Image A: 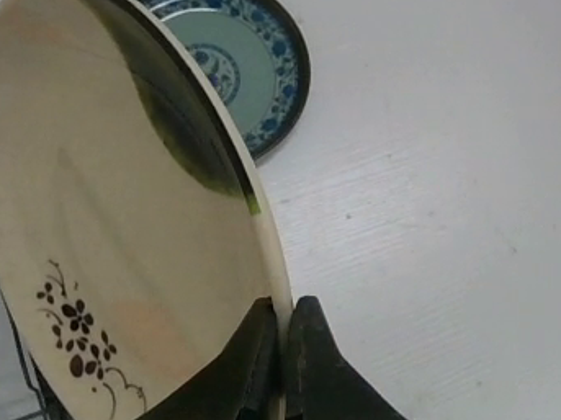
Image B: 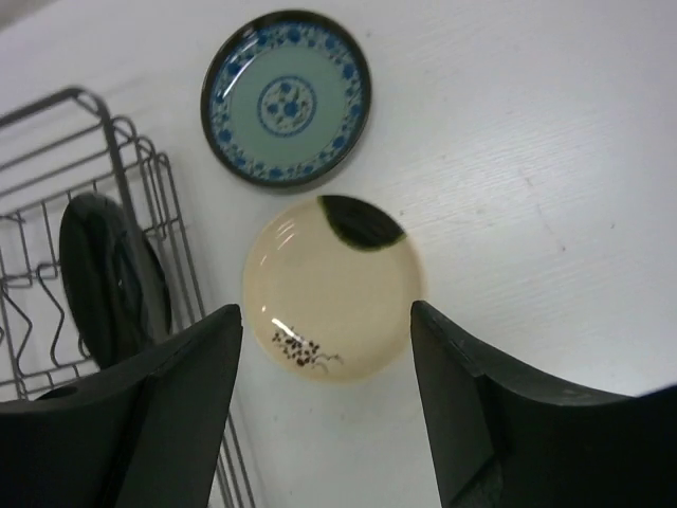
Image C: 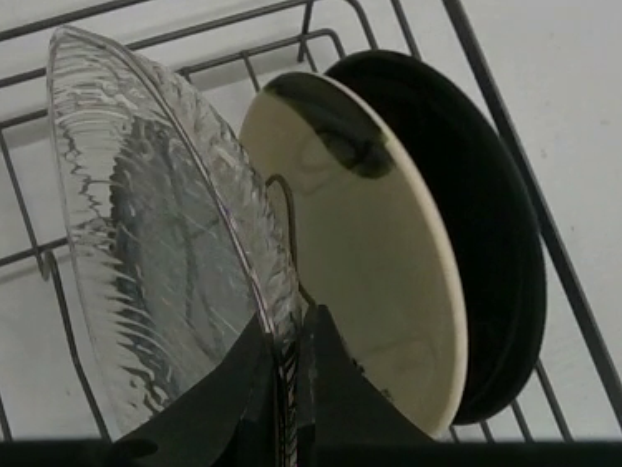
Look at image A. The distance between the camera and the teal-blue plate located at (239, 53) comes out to 479 mm.
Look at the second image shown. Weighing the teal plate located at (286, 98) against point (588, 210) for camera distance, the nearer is point (588, 210).
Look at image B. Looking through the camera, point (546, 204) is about 310 mm away.
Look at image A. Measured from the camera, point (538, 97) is 494 mm away.
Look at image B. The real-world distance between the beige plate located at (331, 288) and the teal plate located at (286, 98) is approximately 168 mm.
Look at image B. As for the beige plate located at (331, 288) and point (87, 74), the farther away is point (87, 74).
